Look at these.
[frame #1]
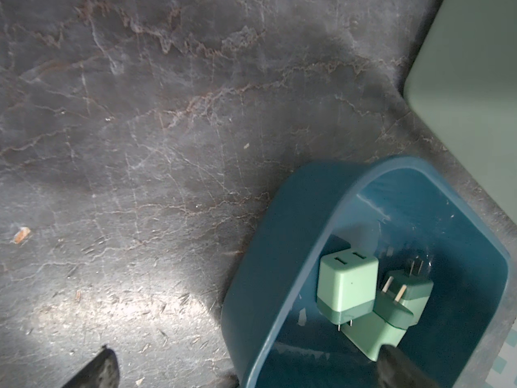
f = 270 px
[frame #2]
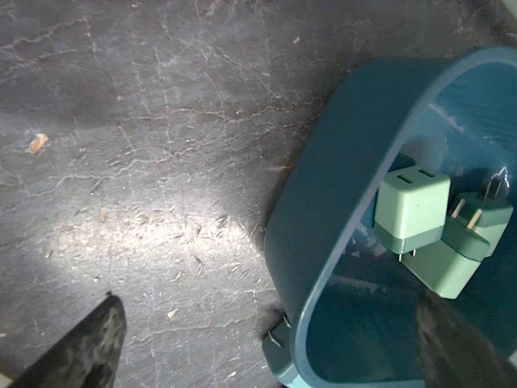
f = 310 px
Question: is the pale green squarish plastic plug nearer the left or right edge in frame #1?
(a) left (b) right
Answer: b

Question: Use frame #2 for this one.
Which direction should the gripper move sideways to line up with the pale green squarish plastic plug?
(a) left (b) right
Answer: b

